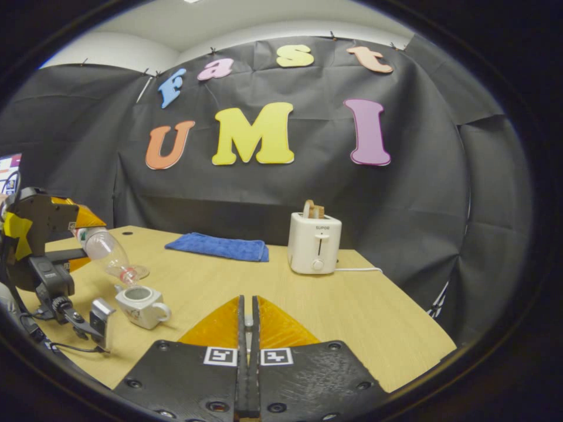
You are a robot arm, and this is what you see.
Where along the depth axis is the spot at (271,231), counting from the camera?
28 in
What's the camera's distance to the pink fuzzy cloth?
not in the image
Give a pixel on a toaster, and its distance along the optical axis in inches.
(314,248), 18 in
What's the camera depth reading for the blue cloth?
24 in
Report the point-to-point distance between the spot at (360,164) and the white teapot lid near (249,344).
white teapot lid not visible
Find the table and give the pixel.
(372,316)
